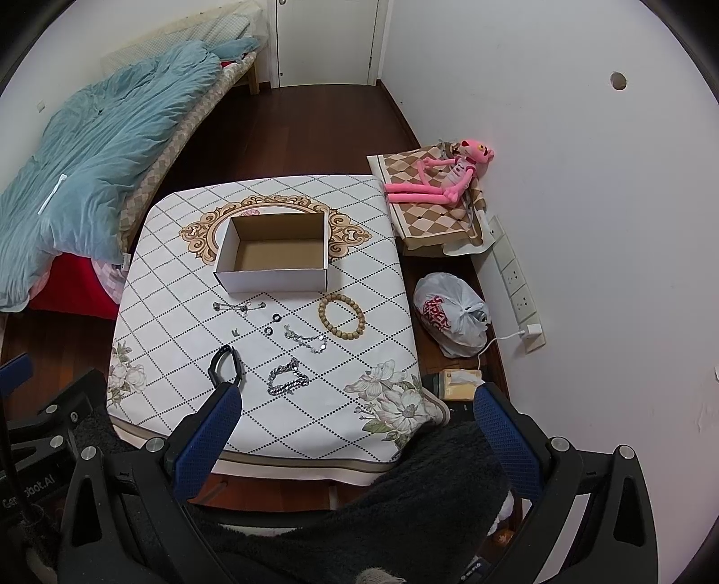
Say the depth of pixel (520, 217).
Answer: I'd estimate 67.0 cm.
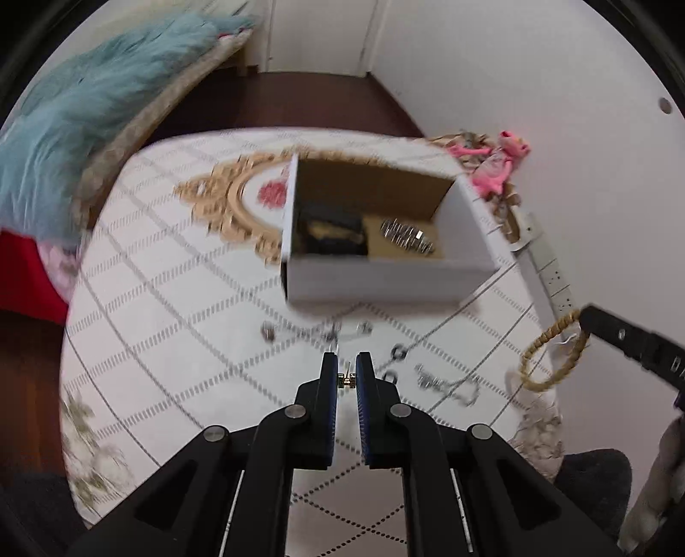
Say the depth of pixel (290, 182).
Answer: I'd estimate 19.7 cm.
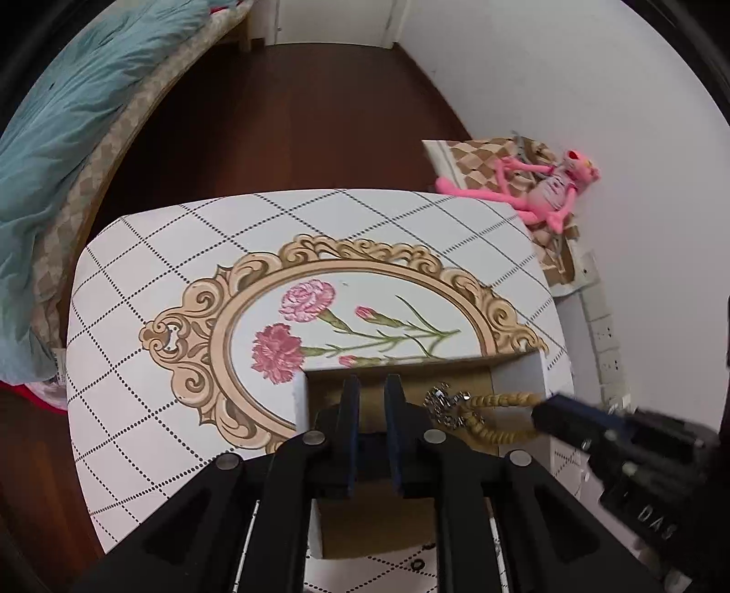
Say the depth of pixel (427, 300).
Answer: I'd estimate 25.9 cm.
